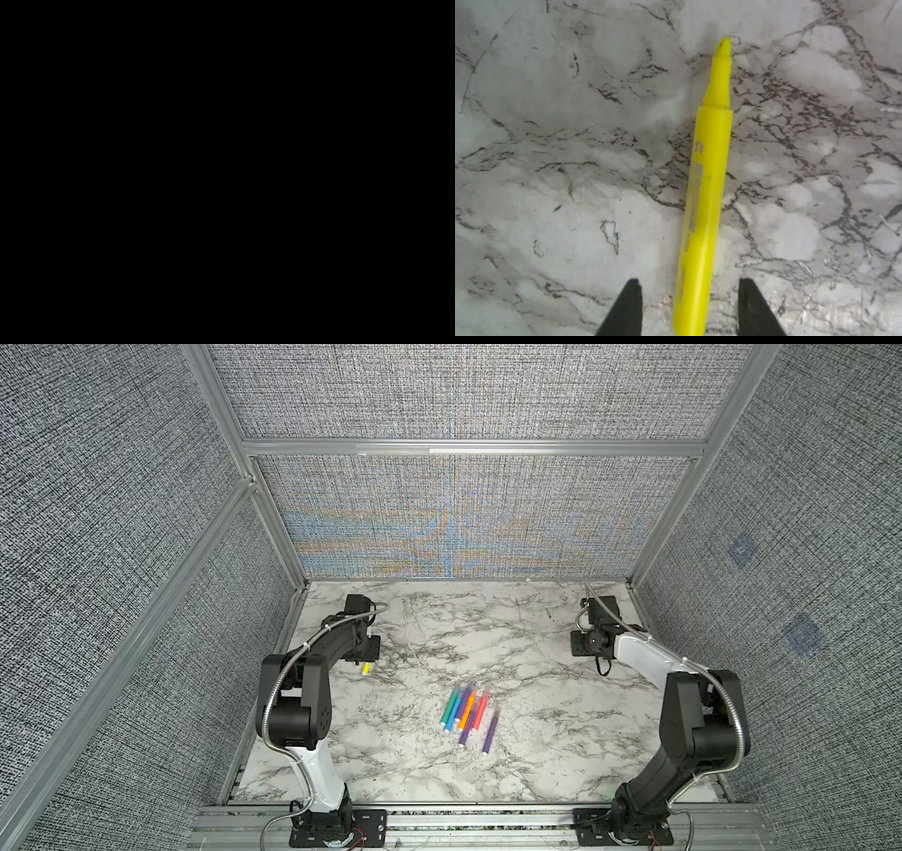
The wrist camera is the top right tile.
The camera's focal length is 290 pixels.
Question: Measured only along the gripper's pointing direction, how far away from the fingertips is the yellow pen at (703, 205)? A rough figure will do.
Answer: 3 centimetres.

